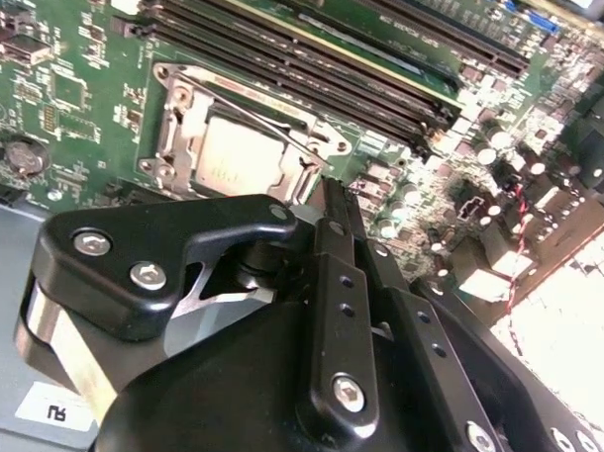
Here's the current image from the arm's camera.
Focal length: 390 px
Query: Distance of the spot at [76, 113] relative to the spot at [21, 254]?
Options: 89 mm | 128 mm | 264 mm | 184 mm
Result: 89 mm
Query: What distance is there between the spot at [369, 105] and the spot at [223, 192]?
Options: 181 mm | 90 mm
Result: 90 mm
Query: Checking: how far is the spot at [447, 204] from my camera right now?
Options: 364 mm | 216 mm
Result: 216 mm
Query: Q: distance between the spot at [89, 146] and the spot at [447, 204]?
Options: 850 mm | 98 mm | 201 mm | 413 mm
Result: 201 mm
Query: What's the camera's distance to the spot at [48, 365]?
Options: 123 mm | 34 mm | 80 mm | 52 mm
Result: 80 mm
